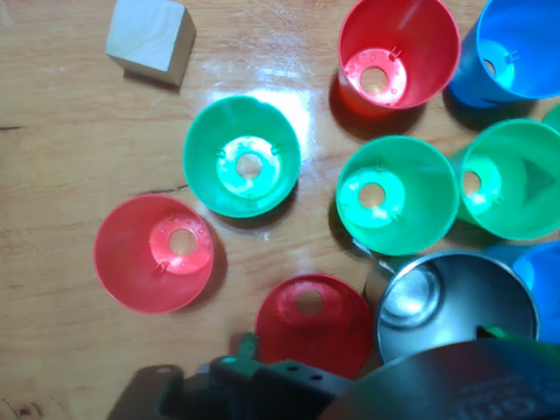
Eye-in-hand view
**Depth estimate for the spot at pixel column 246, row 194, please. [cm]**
Around 42.5 cm.

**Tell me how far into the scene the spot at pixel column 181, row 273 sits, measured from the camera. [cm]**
It's roughly 42.4 cm from the lens.

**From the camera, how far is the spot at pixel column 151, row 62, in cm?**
37.2 cm or so.

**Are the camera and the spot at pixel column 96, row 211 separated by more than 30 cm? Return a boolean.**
True

